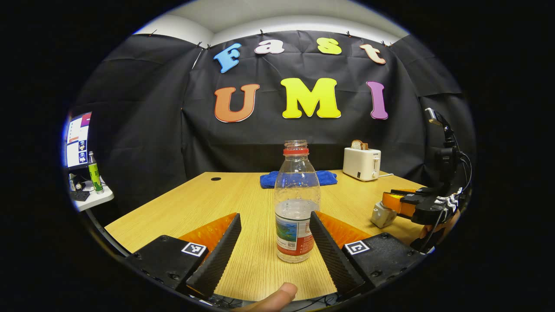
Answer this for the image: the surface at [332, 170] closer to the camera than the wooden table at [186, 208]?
no
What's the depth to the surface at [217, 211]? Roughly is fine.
It's about 32 centimetres away.
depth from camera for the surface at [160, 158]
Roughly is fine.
Its depth is about 57 centimetres.
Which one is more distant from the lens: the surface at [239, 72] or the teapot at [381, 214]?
That's the surface at [239, 72].
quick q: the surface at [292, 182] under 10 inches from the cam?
yes
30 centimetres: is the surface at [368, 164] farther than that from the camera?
yes
